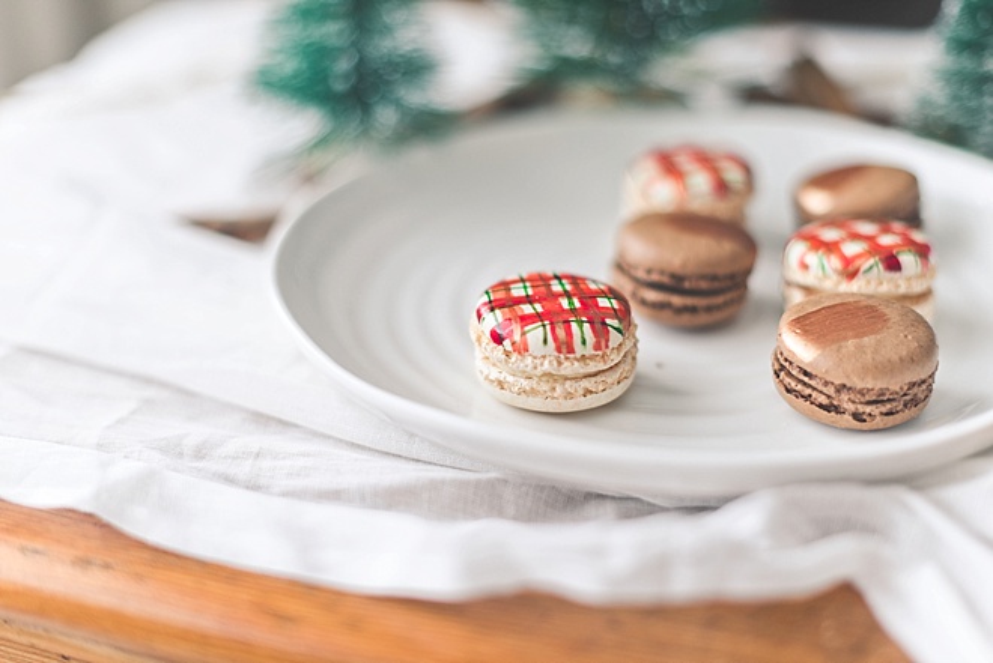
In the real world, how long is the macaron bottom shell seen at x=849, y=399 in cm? 4.0
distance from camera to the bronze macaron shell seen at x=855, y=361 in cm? 40.5
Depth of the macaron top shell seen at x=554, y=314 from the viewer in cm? 42.3
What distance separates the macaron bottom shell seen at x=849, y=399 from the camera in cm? 40.6
